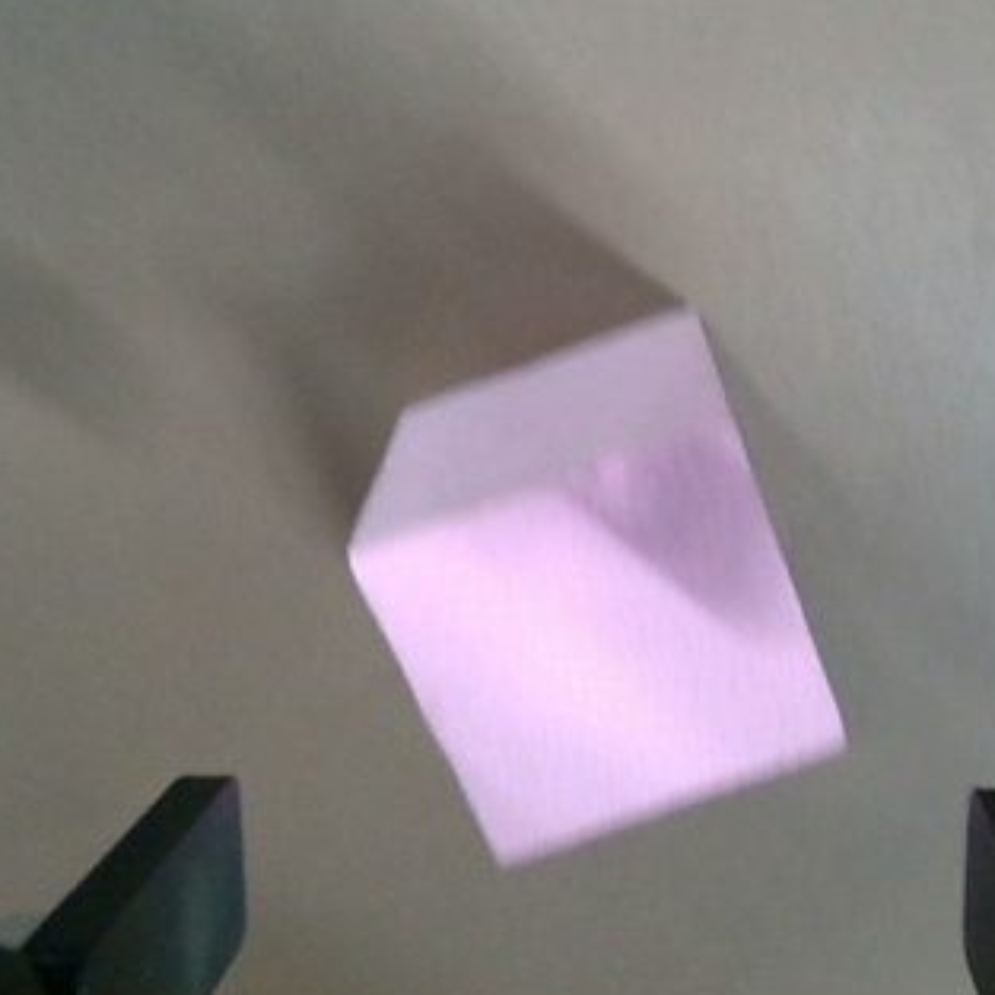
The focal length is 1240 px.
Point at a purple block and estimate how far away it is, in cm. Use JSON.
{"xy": [564, 554], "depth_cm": 18.0}
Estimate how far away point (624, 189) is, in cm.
22.5
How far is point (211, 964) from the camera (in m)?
0.141
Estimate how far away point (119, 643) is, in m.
0.245
